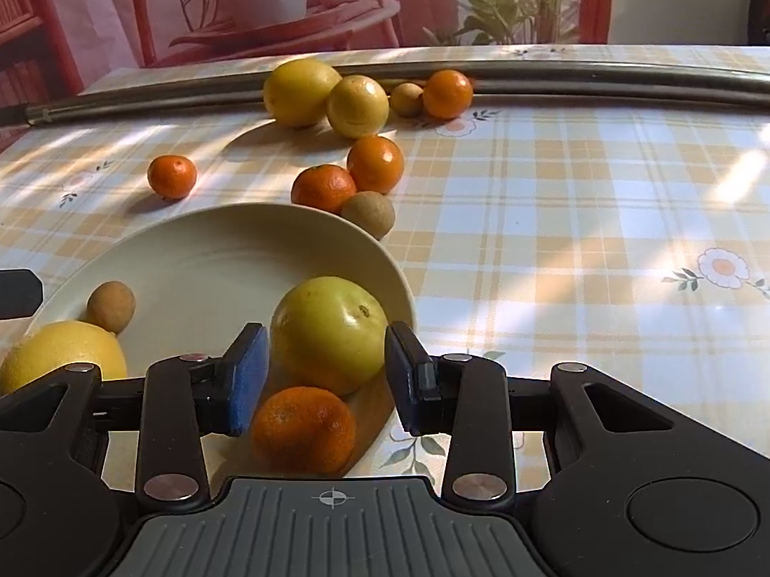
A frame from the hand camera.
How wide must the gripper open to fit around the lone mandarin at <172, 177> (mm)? 36mm
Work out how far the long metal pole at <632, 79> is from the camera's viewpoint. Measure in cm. 34.1cm
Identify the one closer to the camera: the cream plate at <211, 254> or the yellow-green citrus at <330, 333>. The yellow-green citrus
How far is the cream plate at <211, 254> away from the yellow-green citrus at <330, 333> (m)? 0.120m
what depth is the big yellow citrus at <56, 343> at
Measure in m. 0.190m
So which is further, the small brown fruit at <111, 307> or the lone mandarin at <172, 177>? The lone mandarin
